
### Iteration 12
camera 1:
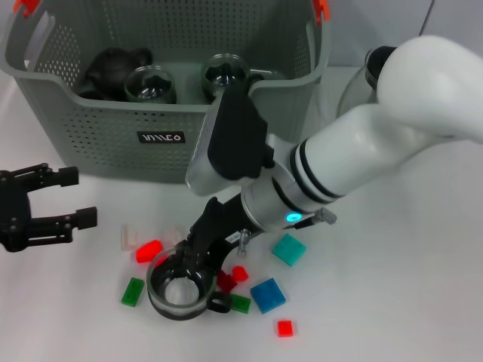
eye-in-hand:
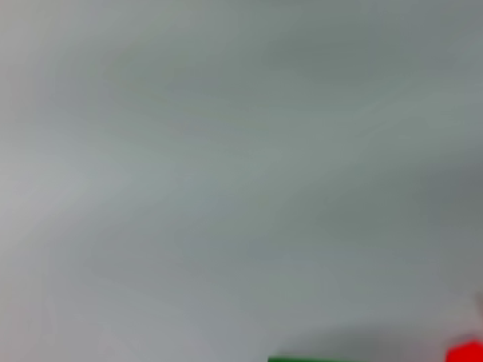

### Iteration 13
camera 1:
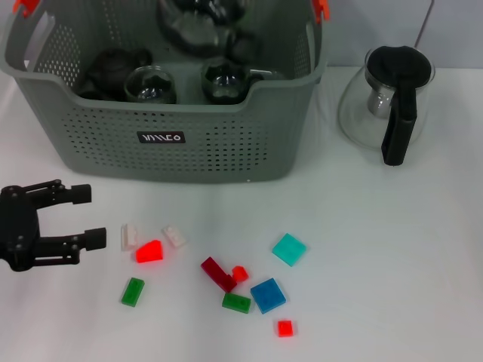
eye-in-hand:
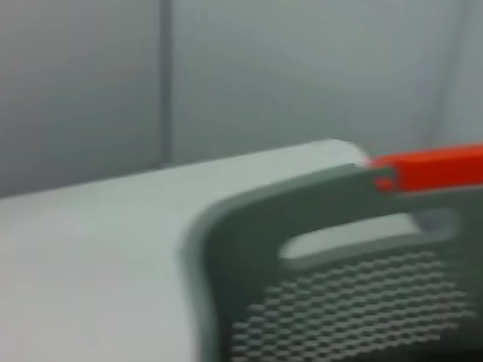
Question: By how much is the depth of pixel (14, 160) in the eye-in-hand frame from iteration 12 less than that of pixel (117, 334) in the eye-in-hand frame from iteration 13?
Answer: 285 mm

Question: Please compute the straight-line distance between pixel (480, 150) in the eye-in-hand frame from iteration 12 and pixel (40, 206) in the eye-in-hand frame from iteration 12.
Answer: ~164 mm

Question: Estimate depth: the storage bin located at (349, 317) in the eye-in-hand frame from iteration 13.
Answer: ~521 mm

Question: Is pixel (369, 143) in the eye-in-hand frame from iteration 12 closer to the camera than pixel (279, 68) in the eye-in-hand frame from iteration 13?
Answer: Yes

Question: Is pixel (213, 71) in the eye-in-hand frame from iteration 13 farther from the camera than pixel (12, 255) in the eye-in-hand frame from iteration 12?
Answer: Yes

